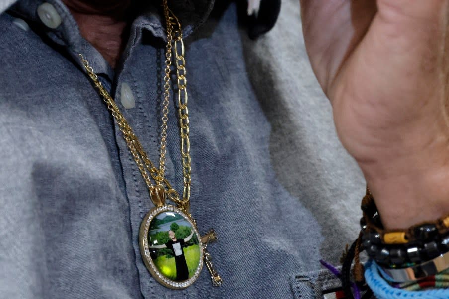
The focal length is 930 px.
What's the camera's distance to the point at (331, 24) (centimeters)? Its depth is about 52.3 centimeters.
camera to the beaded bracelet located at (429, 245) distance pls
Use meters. It's about 0.468 meters away.
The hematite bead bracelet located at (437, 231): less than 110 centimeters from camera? Yes
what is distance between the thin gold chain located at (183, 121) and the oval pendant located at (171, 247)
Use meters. Looks like 0.079 meters.
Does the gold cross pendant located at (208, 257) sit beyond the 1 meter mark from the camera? No
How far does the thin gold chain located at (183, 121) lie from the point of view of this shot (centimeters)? That's 52.9 centimeters.
